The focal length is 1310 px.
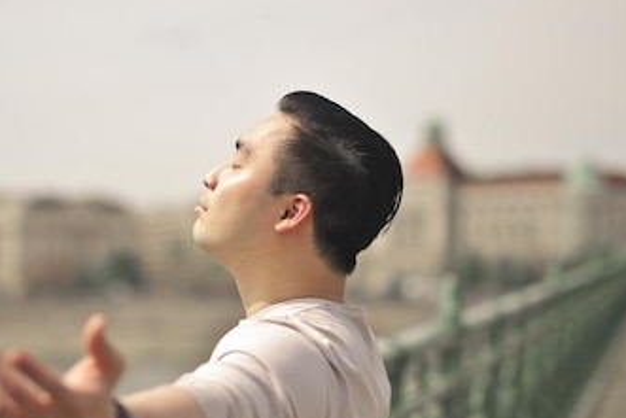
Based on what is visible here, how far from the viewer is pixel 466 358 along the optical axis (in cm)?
507

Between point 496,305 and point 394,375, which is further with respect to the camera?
point 496,305

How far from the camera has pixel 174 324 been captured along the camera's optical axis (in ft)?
198

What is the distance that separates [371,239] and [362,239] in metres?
0.04

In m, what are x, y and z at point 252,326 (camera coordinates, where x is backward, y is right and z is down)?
(-1.30, -0.06, 0.12)

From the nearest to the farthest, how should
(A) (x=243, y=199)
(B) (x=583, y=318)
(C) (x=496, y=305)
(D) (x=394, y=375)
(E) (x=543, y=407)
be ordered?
(A) (x=243, y=199) → (D) (x=394, y=375) → (C) (x=496, y=305) → (E) (x=543, y=407) → (B) (x=583, y=318)

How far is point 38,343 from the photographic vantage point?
59.4 m

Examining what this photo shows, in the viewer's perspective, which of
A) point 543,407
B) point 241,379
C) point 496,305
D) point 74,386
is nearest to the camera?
point 74,386

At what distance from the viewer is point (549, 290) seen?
8.82 m

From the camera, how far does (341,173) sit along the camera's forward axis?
1.40m

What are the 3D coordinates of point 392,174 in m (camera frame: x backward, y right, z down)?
(-1.44, 0.09, -0.04)

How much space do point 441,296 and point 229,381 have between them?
372 centimetres

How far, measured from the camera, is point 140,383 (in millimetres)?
40596

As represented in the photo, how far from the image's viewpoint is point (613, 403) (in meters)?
11.3

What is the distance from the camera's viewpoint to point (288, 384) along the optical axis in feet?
3.90

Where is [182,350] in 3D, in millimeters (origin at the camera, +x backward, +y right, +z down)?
(-56843, -5716, 6218)

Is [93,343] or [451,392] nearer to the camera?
[93,343]

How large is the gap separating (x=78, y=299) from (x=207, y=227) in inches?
3088

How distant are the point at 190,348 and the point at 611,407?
4721 cm

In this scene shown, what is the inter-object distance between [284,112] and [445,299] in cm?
343

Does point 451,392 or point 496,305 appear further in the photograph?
point 496,305

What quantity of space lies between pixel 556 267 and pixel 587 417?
7.46 feet

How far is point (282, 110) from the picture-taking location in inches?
57.4
